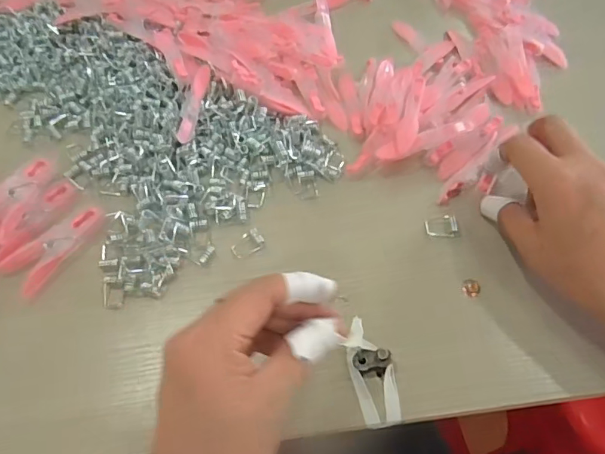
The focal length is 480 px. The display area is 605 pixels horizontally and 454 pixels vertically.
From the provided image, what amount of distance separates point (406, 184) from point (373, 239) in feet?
0.17

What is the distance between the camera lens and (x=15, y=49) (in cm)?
45.3

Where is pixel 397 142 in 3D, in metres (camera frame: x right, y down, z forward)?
(0.071, -0.063, 0.359)

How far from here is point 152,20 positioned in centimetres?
44.3

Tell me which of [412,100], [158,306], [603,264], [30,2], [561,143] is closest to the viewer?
[603,264]

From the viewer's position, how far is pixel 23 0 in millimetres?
494

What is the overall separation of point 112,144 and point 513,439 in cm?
58.3

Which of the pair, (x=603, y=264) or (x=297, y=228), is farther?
(x=297, y=228)

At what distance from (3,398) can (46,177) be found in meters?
0.17

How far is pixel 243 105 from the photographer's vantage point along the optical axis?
392 millimetres

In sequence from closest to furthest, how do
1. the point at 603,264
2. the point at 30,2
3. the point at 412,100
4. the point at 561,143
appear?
the point at 603,264
the point at 561,143
the point at 412,100
the point at 30,2

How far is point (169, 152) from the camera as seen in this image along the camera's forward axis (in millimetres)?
375

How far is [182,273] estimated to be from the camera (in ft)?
1.10

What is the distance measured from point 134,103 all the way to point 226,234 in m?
0.14

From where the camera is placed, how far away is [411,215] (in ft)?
1.16

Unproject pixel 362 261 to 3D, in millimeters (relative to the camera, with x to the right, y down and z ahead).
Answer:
(44, 26, 350)

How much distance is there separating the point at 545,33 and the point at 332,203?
0.26 metres

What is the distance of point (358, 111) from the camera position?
0.40m

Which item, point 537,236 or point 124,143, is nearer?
point 537,236

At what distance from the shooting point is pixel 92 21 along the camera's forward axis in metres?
0.46

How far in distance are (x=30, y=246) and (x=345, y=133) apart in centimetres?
25.1

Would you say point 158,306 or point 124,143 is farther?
point 124,143

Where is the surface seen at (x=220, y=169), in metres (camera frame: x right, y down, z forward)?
(-0.063, -0.044, 0.372)
